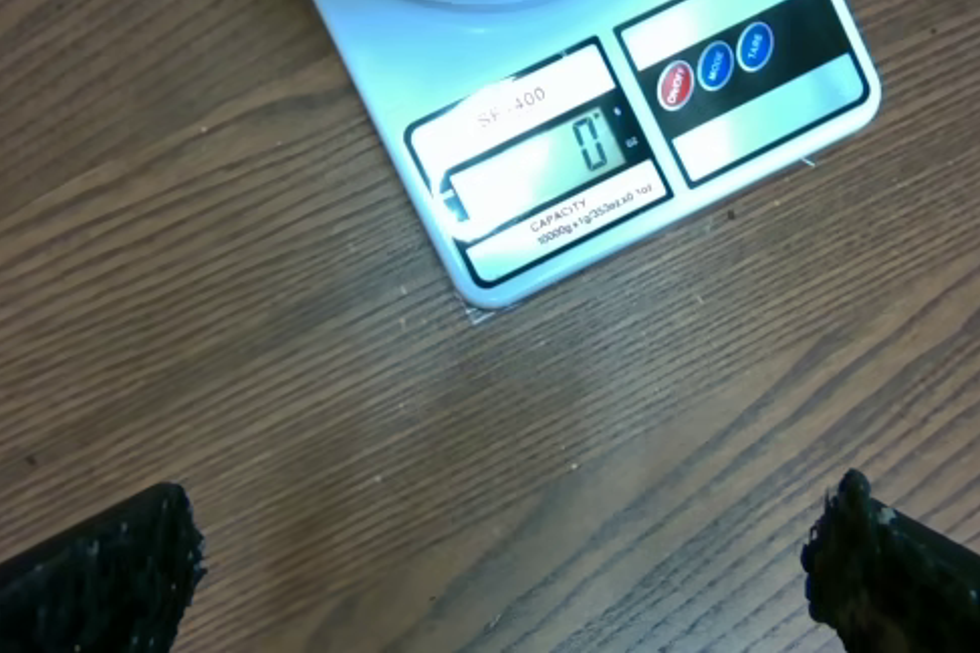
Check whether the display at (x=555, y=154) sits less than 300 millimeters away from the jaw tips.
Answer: yes
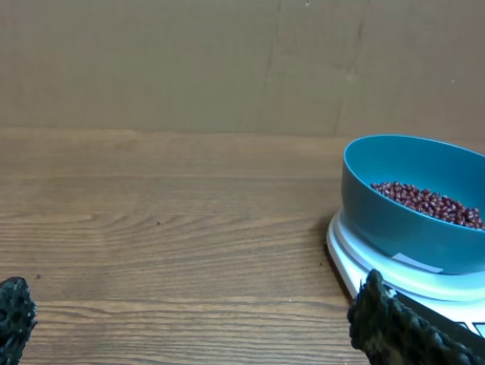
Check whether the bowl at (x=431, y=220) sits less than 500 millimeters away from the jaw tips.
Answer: yes
